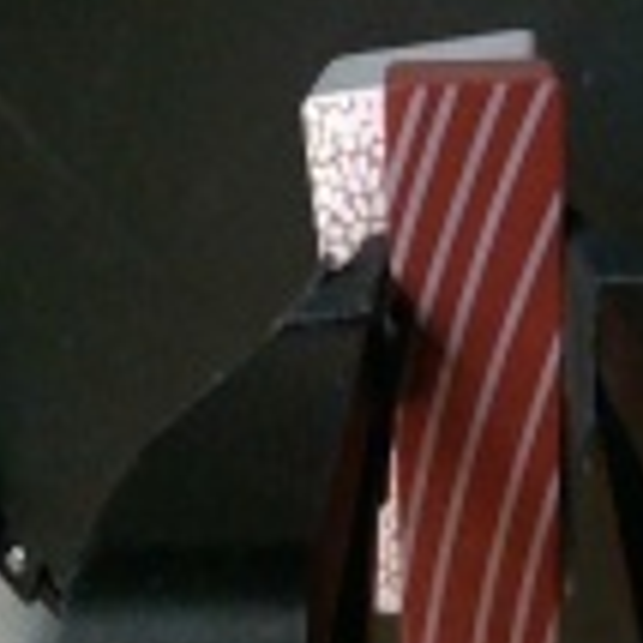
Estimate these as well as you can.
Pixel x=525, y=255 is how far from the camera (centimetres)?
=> about 12.6 centimetres
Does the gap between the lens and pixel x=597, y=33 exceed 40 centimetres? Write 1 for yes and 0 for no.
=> 0
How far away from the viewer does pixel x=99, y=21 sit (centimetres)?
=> about 28.6 centimetres
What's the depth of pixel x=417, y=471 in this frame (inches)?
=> about 5.4 inches
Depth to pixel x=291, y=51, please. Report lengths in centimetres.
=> about 25.0 centimetres
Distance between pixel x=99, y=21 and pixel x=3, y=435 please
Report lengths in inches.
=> about 4.9 inches
